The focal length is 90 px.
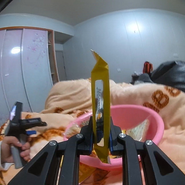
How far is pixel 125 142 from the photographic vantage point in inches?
2.55

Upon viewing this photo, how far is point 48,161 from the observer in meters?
0.045

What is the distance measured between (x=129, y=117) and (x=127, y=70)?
1733mm

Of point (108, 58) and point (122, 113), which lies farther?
point (108, 58)

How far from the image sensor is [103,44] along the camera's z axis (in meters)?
1.853

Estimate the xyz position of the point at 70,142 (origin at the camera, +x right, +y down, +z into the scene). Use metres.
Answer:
(-0.021, 0.044, 0.068)

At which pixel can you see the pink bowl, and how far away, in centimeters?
(154, 118), 18.0 centimeters

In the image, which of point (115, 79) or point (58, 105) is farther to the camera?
point (115, 79)

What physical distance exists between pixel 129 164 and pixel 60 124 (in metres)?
0.252

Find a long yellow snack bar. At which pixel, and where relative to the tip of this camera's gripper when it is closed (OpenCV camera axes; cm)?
(100,102), offset (-0.5, -3.5, -4.6)

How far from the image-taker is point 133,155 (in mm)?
48

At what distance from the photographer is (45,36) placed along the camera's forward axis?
4.492 ft

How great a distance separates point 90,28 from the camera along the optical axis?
187.5 cm

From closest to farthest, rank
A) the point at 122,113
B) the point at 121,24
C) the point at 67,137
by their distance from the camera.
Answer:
1. the point at 67,137
2. the point at 122,113
3. the point at 121,24

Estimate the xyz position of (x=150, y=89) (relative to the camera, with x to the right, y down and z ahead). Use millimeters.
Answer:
(205, -15, 263)

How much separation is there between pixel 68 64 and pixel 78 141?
8.199ft

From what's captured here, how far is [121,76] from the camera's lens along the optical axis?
1860 millimetres

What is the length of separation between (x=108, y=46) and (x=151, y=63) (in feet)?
3.471

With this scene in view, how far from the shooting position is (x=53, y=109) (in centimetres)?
35.8
